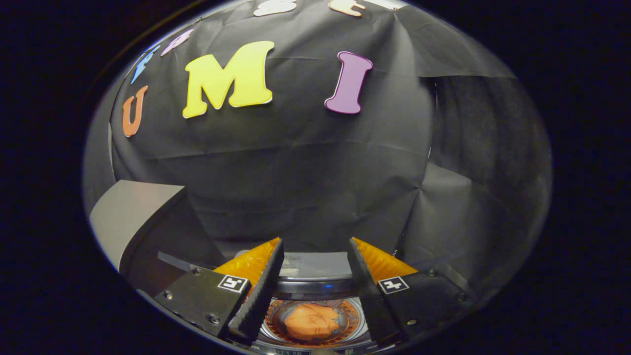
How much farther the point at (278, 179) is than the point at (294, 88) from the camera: 11.5 centimeters.
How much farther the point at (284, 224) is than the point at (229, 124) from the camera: 14.8 centimeters.
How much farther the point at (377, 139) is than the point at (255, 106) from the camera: 6.0 centimeters.
